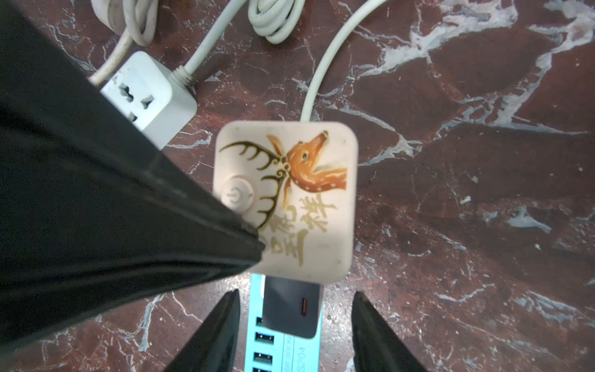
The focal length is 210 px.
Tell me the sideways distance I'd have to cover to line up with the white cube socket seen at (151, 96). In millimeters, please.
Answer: 108 millimeters to the left
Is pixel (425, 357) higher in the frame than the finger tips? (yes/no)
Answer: No
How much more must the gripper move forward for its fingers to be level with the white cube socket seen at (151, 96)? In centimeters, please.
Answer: Approx. 10.6 centimeters
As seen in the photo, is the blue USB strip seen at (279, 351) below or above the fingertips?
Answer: Below
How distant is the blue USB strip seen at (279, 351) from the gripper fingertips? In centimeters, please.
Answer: Approx. 6.8 centimeters
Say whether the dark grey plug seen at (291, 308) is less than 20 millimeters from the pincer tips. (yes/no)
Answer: Yes
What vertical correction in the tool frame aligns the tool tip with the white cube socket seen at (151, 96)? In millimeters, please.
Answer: 72 millimeters up
